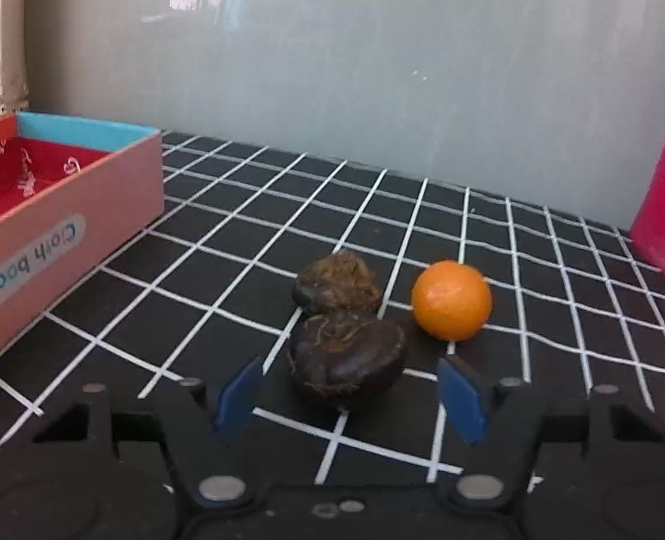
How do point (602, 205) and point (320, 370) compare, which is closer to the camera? Point (320, 370) is the nearer one.
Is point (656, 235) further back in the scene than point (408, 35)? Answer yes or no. No
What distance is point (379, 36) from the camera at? The camera is 38.0 cm from point (379, 36).
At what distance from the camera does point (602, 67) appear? 32.9 cm, roughly.
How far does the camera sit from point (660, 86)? Its depth is about 31.5 cm.
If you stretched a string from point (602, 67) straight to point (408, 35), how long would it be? It's about 19.5 cm.
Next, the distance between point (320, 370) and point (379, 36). About 34.6 cm, straight-line.
